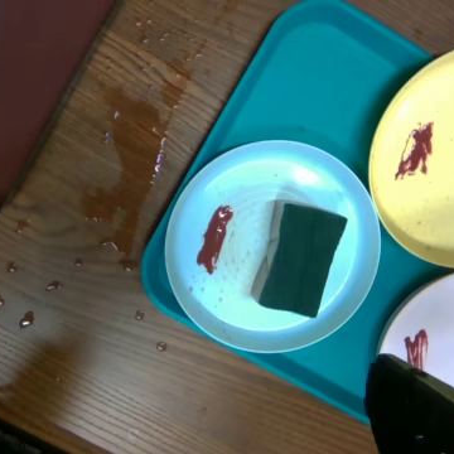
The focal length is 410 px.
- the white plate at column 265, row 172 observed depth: 359 millimeters
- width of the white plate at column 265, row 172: 186 millimeters
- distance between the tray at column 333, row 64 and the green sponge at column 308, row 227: 143 millimeters
